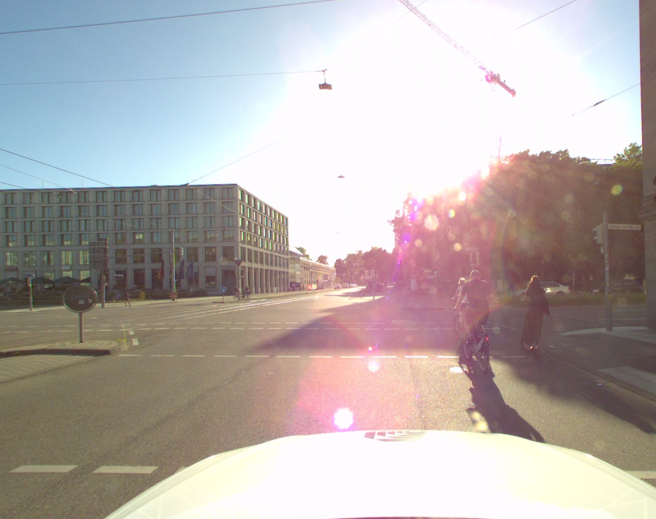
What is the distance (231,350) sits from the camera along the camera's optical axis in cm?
941

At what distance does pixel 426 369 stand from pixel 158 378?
4.49 metres

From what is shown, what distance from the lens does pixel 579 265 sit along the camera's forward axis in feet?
110

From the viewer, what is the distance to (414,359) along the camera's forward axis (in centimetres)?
762

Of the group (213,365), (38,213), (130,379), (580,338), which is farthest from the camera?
(38,213)

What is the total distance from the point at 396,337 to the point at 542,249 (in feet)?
106

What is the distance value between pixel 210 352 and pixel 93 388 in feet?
9.80

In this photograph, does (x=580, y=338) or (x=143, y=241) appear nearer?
(x=580, y=338)

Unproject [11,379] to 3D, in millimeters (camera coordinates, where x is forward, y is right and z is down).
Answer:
(7059, -5048, 1962)

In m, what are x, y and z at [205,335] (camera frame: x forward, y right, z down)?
(12.10, -3.56, 2.28)

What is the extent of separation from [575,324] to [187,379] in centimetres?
1237

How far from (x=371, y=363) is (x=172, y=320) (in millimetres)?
14021

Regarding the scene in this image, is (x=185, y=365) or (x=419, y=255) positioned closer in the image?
(x=185, y=365)

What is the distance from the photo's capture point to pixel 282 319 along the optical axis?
1735 centimetres

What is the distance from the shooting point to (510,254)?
123 ft

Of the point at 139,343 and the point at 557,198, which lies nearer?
the point at 139,343

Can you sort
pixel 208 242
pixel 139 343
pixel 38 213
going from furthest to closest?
1. pixel 38 213
2. pixel 208 242
3. pixel 139 343

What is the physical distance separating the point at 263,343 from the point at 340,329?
3.44 metres

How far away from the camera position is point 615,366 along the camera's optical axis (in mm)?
5989

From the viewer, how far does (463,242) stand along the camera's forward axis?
127ft

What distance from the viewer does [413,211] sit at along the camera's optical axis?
152 ft

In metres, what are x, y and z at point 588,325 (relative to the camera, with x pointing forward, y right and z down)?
(11.62, 8.87, 2.20)

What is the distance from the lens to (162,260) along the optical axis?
7977 centimetres
